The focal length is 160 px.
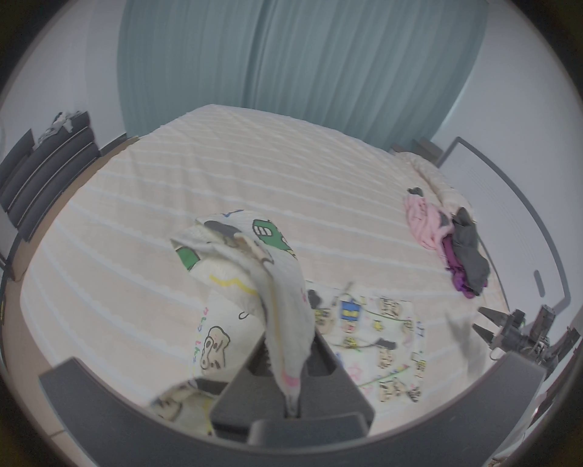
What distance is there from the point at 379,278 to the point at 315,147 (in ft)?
1.975

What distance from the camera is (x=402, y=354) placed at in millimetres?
193

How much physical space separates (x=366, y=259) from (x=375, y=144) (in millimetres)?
1397

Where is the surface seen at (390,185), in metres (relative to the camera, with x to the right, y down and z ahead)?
(0.455, -0.223, 0.628)

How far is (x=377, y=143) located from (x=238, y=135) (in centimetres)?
127.1

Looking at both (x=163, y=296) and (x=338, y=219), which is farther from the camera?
(x=338, y=219)

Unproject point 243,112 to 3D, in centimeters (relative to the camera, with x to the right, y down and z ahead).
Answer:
(-28.8, -73.6, 79.4)

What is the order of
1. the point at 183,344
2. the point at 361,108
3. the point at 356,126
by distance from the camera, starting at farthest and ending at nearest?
the point at 356,126
the point at 361,108
the point at 183,344

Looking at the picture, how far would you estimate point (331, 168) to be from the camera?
552 millimetres

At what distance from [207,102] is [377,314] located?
166.4 centimetres

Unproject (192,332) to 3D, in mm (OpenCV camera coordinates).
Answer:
(-139, 139, 178)

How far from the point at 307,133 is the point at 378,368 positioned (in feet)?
3.079

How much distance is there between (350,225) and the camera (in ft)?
1.269

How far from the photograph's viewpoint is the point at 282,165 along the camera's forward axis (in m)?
0.483

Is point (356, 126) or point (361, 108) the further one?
point (356, 126)

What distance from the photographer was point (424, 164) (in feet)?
2.913

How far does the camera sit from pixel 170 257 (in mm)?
231

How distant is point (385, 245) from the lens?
37.5 centimetres

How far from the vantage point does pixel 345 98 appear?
959 millimetres

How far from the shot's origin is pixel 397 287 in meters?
0.304

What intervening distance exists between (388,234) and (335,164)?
1.129ft

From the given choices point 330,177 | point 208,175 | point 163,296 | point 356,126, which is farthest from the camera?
point 356,126

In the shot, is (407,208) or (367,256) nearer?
(367,256)
